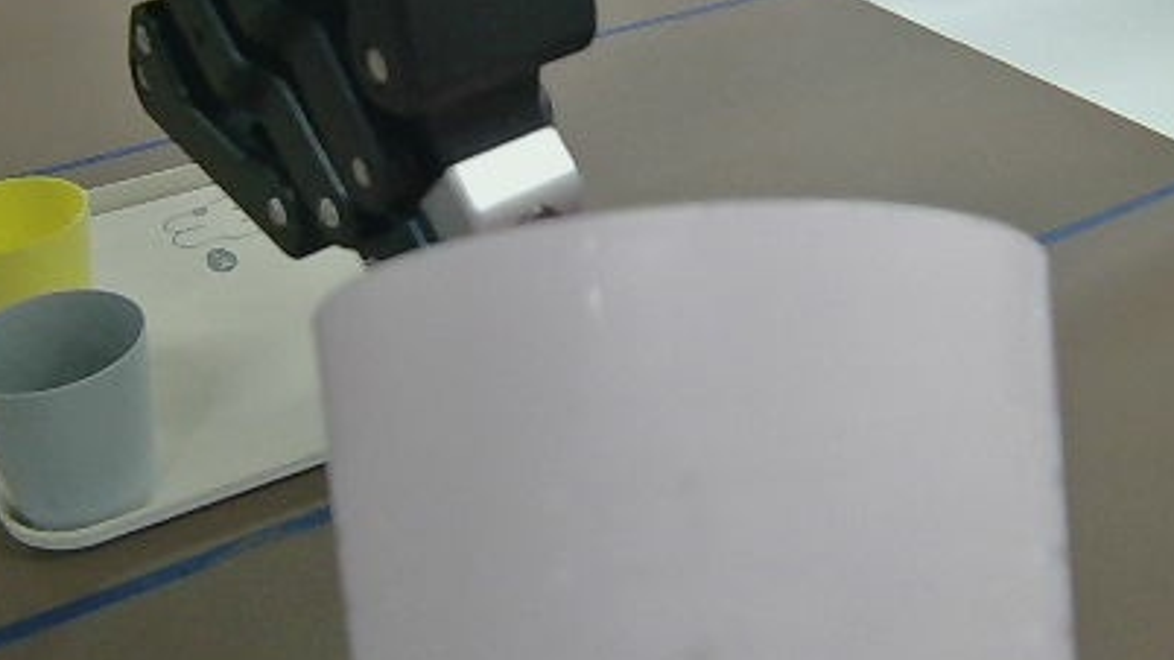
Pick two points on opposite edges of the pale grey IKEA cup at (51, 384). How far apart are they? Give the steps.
Physical size ≈ 9.9 cm
Edges: (43, 296), (64, 525)
Size in the image = √((64 - 43)² + (525 - 296)²) = 230 px
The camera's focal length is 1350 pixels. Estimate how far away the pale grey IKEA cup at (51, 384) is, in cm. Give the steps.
Distance = focal length · physical size / size in the image = 1350 · 9.9 / 230 = 58.1 cm
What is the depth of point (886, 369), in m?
0.12
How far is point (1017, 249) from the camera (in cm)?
13.4
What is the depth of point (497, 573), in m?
0.12
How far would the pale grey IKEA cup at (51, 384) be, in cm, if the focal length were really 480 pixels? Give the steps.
Distance = focal length · physical size / size in the image = 480 · 9.9 / 230 = 20.7 cm
